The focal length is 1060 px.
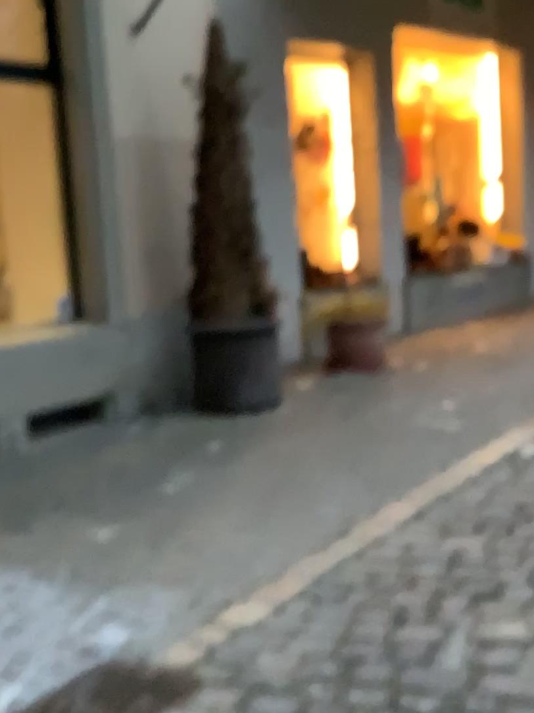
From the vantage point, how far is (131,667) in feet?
10.2

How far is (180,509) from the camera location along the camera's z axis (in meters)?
4.41

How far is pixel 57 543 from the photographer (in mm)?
4076

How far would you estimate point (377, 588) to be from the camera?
3.52 meters

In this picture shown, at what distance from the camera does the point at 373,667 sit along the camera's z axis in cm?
296

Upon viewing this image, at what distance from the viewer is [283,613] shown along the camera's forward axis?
340cm

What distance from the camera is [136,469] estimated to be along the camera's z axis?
16.5ft
